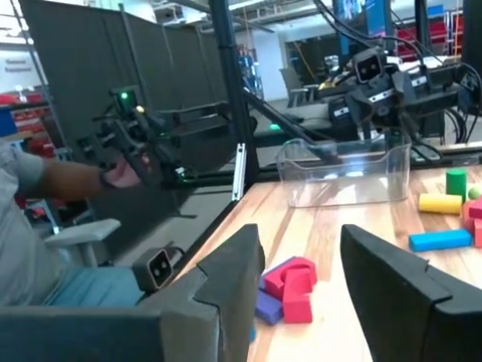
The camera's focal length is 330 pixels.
(1) How far should you strafe to line up with the blue block at 447,239?
[1] left: 8.7 in [2] right: 8.7 in
Solution: 2
(2) Tell me whether the blue block at 447,239 is above or below the gripper axis in the wrist view, and how far.
[1] up: 6.6 in [2] down: 6.6 in
Solution: 2
(3) Looking at this photo, what's the depth of the blue block at 447,239?
[1] 11.1 in [2] 17.2 in [3] 7.2 in
Solution: 2
